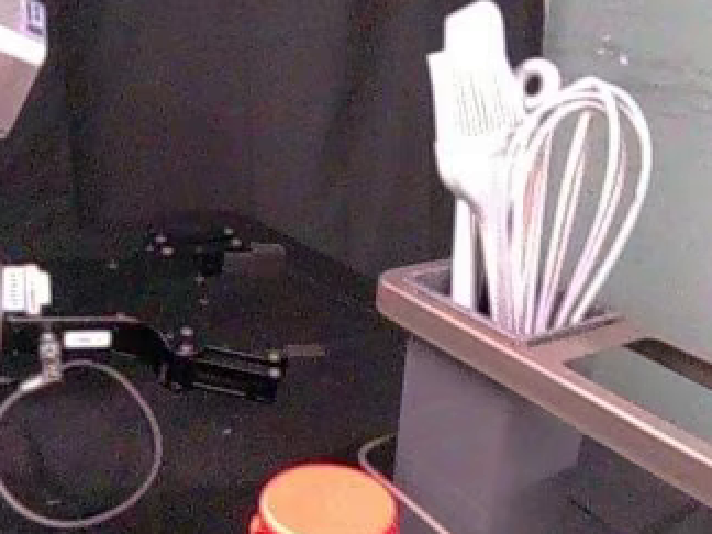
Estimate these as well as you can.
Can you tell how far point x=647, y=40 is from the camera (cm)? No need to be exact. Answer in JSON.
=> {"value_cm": 86}
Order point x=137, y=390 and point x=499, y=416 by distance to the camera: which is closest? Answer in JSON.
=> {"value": "point x=499, y=416"}
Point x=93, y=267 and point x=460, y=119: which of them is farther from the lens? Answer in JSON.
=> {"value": "point x=93, y=267"}
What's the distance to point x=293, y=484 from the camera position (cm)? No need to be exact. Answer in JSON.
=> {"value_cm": 18}
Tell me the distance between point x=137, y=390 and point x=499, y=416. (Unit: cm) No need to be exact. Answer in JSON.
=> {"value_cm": 30}
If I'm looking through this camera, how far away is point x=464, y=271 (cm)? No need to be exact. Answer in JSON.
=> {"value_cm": 33}
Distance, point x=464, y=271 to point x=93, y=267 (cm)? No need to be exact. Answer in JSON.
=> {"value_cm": 18}
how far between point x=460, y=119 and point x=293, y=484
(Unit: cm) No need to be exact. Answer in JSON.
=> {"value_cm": 16}
